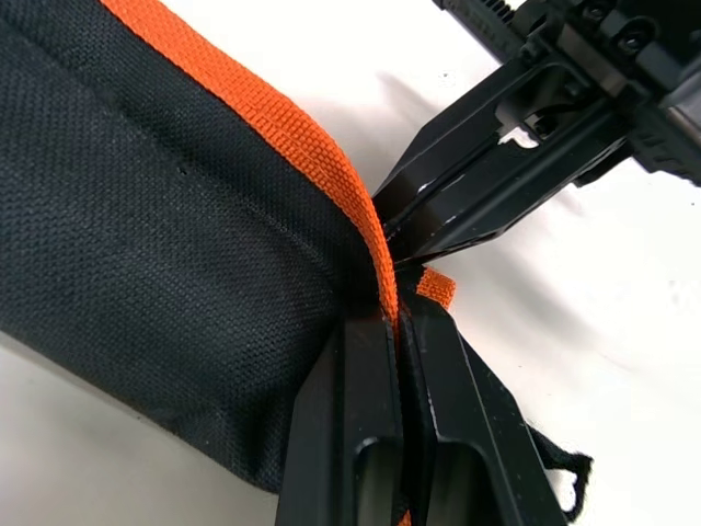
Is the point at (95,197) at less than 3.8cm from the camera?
No.

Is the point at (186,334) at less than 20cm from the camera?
Yes.

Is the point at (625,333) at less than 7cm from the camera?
No.

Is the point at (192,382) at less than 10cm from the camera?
Yes.

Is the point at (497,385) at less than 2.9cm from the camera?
No.

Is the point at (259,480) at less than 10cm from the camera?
Yes.

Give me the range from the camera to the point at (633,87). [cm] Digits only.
9.1

